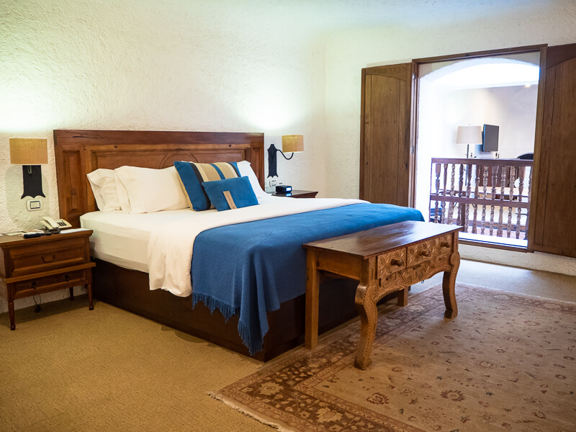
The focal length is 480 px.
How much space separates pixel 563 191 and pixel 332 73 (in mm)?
3075

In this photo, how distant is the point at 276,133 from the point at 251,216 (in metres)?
2.56

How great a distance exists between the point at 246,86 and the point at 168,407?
3.82 m

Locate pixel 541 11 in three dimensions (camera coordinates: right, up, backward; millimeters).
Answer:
(2376, 1918, -4496)

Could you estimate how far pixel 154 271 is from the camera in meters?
3.00

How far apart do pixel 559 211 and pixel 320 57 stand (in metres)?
3.32

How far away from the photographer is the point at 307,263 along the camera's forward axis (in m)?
2.83

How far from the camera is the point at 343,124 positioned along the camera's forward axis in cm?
615

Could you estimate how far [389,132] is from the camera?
222 inches

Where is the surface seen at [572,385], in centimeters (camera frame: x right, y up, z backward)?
(143, -85, -241)

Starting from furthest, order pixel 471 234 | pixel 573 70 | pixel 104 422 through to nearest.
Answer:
pixel 471 234, pixel 573 70, pixel 104 422

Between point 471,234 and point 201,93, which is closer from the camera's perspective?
point 201,93

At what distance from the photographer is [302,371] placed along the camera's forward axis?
2572 mm

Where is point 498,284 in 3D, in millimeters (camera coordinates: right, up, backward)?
(1871, -604, -4266)

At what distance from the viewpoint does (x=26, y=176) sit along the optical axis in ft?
11.8

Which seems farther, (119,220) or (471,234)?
(471,234)

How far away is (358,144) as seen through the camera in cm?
605

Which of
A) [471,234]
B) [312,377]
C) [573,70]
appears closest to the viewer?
[312,377]

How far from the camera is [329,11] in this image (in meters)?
5.03

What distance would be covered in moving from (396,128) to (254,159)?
1.68 metres

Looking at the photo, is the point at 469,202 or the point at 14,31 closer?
the point at 14,31

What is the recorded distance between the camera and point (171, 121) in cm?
456

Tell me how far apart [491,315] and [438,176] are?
326 cm
